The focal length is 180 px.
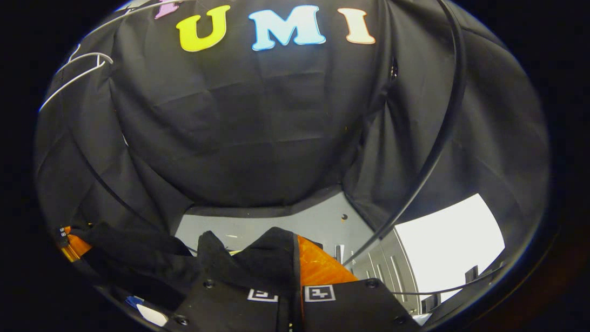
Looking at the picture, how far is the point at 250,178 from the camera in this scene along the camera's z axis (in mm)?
966

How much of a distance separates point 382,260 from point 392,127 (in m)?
0.765

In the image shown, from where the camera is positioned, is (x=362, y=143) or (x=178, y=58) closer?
(x=178, y=58)

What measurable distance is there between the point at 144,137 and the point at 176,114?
0.884 ft

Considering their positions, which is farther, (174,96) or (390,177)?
(390,177)

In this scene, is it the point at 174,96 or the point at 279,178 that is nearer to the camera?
the point at 174,96

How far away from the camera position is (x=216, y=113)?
732 mm

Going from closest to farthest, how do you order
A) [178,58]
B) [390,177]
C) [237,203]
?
[178,58]
[390,177]
[237,203]

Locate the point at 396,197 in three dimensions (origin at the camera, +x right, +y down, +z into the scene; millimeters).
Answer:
(614, 217, 902)

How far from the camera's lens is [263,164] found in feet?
3.048

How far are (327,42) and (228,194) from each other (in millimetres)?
1106

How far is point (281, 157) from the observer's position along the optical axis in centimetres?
92.7

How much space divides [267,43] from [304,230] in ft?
3.932

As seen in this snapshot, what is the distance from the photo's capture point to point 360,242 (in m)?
0.964

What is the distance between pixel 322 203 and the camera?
1.231 metres

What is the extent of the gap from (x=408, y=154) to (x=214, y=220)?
125.7cm

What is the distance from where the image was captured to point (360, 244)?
955 mm

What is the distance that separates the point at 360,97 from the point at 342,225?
904 mm

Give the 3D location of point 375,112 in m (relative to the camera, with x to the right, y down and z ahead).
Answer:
(0.467, -0.345, 0.880)

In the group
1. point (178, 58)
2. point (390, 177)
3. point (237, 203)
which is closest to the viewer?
point (178, 58)

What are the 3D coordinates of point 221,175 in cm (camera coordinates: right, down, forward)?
(-41.4, 6.1, 91.4)

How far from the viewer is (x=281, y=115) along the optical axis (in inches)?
31.62

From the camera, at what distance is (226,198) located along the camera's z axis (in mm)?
1019
